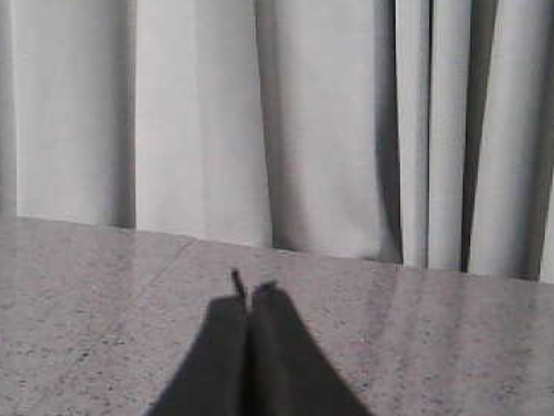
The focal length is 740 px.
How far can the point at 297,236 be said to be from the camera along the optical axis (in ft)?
2.308

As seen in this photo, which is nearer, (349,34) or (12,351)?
(12,351)

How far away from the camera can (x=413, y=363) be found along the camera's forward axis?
47.4cm

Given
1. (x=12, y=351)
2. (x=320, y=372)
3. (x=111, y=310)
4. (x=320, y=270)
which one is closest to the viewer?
(x=320, y=372)

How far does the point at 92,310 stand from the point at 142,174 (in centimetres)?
20.1

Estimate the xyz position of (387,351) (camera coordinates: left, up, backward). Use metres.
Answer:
(-0.070, -0.090, -0.487)

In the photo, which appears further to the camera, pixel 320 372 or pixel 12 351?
pixel 12 351

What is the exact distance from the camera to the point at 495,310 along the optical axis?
562mm

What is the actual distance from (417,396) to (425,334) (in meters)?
0.086

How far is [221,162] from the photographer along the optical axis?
66.3 centimetres

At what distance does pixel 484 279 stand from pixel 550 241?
6.6 cm

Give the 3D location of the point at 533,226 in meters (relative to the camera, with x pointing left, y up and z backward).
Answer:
(-0.217, -0.015, -0.646)

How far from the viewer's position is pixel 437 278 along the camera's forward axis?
0.617m

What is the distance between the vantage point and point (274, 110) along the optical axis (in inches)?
26.60

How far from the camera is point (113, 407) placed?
40.2 cm

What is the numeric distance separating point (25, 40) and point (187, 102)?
16.0 cm

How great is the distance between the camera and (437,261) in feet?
2.158

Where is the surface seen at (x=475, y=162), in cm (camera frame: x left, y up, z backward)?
(-16.9, 3.9, -64.2)

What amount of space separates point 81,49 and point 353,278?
31.9 cm

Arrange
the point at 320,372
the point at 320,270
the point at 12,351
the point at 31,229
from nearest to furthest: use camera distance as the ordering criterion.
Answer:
the point at 320,372 → the point at 12,351 → the point at 320,270 → the point at 31,229

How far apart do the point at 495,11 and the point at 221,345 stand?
57.3cm

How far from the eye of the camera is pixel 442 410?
0.425m
